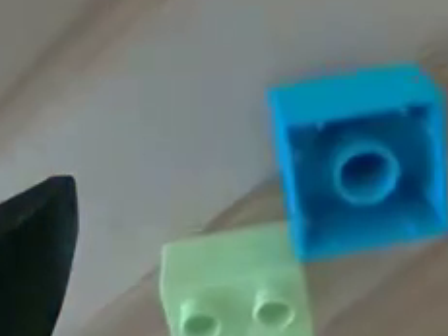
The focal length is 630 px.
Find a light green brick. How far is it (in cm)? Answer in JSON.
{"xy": [237, 313], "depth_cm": 13.8}
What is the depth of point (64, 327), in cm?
16.1
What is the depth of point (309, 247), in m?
0.13
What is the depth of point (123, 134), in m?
0.14
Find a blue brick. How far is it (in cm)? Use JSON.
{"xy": [359, 162], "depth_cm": 12.8}
